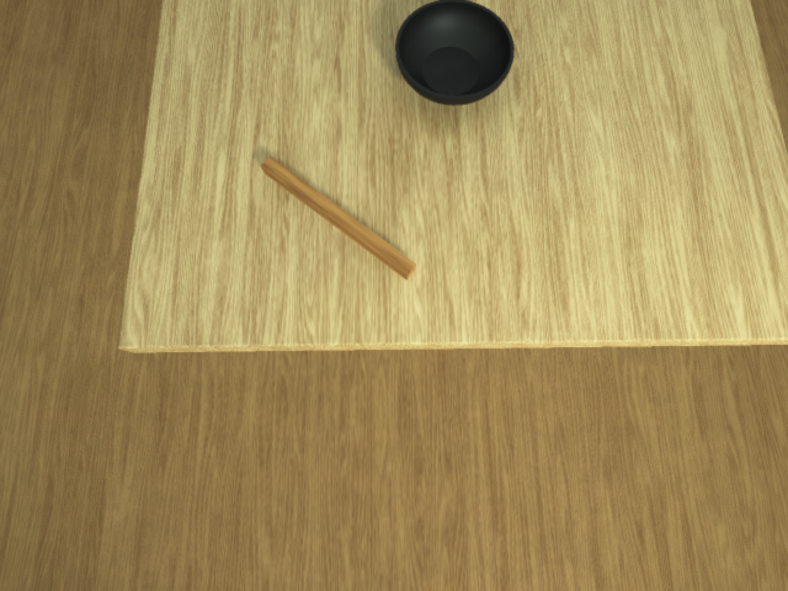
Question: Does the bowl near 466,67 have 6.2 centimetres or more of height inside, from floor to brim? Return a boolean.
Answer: False

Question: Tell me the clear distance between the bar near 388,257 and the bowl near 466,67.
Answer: Approx. 12.7 centimetres.

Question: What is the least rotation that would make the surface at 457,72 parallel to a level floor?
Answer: Approx. 0°.

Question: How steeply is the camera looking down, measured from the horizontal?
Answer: Approx. 75°.

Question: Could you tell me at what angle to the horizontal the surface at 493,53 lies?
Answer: Approx. 43°.

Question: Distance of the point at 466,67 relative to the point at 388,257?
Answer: Approx. 21.3 centimetres.

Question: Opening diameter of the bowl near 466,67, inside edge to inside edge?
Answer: Approx. 10.2 centimetres.

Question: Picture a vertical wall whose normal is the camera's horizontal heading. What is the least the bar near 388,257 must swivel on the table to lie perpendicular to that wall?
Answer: Approx. 53°.

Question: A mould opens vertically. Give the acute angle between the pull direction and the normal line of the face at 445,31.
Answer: Approx. 39°.

